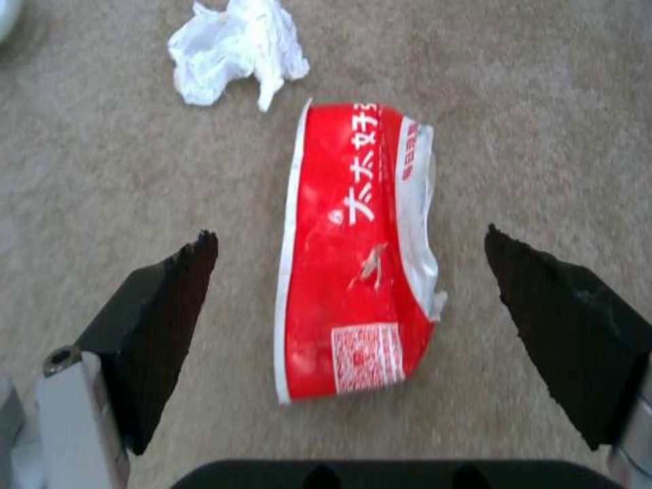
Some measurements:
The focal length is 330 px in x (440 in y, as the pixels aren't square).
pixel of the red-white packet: [356, 251]
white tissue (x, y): [233, 50]
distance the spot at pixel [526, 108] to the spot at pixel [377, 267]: 19.9cm
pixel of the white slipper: no white slipper visible
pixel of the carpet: [530, 122]
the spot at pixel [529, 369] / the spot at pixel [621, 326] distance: 15.6cm
